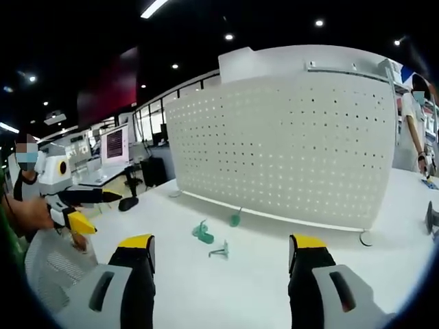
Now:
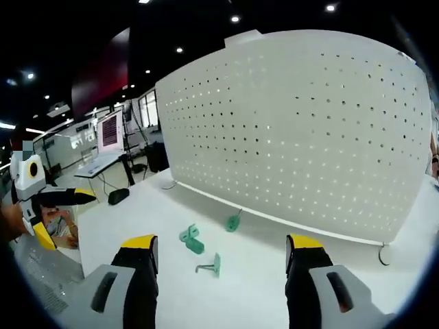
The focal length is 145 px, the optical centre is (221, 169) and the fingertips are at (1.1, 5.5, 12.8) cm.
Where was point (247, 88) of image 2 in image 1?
[244, 115]
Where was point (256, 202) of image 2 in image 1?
[253, 203]
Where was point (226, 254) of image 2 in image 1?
[232, 243]
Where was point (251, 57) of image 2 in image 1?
[247, 89]
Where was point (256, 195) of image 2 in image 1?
[253, 197]
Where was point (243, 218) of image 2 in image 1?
[243, 217]
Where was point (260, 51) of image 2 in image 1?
[255, 84]
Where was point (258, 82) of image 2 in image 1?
[252, 110]
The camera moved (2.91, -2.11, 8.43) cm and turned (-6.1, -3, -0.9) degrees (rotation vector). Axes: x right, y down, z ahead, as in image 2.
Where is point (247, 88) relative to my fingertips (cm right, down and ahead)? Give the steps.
Match in image 1: (244, 115)
Lens distortion: too large to triangulate
Depth: about 22.7 cm
Right of the camera: about 4.7 cm
Down from the camera: about -14.4 cm
Offset = (right, down, depth) - fingertips = (4.7, -14.4, 22.7) - (1.1, 5.5, 12.8) = (3.6, -19.9, 9.9) cm
Between the fingers? no
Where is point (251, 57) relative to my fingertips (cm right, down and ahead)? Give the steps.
Match in image 1: (247, 89)
Lens distortion: too large to triangulate
Depth: about 19.4 cm
Right of the camera: about 5.2 cm
Down from the camera: about -19.7 cm
Offset = (right, down, depth) - fingertips = (5.2, -19.7, 19.4) - (1.1, 5.5, 12.8) = (4.1, -25.2, 6.6) cm
Between the fingers? no
